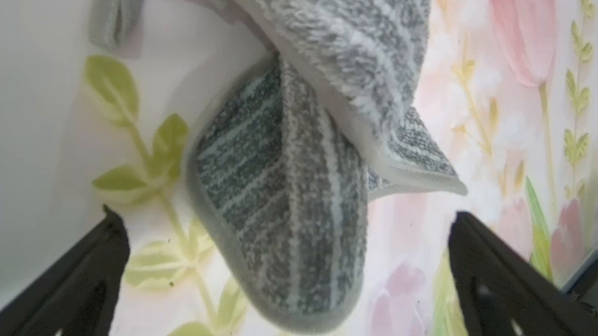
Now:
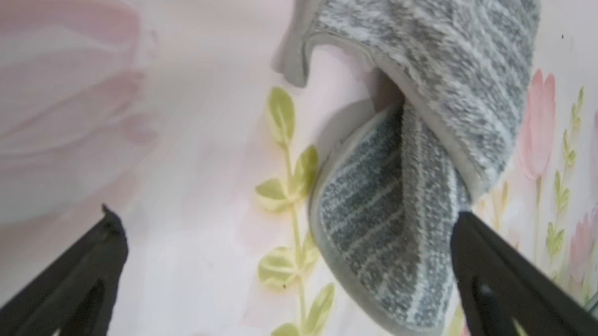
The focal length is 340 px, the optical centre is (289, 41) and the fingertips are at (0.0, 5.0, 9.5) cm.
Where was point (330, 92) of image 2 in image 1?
[185, 44]
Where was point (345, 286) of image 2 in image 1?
[235, 273]
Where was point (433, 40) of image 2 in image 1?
out of view
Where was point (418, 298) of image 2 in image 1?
[295, 282]
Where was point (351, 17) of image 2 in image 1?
out of view
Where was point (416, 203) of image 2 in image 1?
[287, 161]
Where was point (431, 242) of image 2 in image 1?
[303, 209]
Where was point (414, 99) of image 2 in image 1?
[266, 28]
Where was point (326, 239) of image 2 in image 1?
[216, 220]
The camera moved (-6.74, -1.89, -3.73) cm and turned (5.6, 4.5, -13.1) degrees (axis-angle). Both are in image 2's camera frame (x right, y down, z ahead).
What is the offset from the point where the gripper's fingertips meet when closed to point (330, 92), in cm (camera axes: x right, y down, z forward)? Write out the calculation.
Match in image 1: (185, 44)
Lens distortion: small
With the camera's turn undone = (185, 44) rotated by (-5.6, -4.5, 13.1) degrees = (153, 50)
Shift in x = 153 - 330 = -177 px
Pixels from centre = 153 - 289 = -136 px
Depth = (focal length × move right - pixels from centre × move ahead) / shift = (340 × (-6.74) - (-136) × (-3.73)) / (-177) = (-2291.6 - 507.28) / (-177) = -2798.88 / (-177) = 15.8 cm
Right of the camera ≈ 1.9 cm
Down from the camera ≈ 2.2 cm
Offset = (right, down, depth) - fingertips = (1.9, 2.2, 15.8) - (0.0, 5.0, 9.5) = (1.9, -2.8, 6.3) cm
Between the fingers? no
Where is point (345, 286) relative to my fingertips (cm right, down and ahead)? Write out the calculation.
Match in image 1: (235, 273)
Lens distortion: small
With the camera's turn undone = (235, 273) rotated by (-5.6, -4.5, 13.1) degrees = (141, 307)
Shift in x = 141 - 345 = -204 px
Pixels from centre = 141 - 289 = -148 px
Depth = (focal length × move right - pixels from centre × move ahead) / shift = (340 × (-6.74) - (-148) × (-3.73)) / (-204) = (-2291.6 - 552.04) / (-204) = -2843.64 / (-204) = 13.9 cm
Right of the camera ≈ 2.3 cm
Down from the camera ≈ 9.4 cm
Offset = (right, down, depth) - fingertips = (2.3, 9.4, 13.9) - (0.0, 5.0, 9.5) = (2.3, 4.4, 4.4) cm
Between the fingers? no
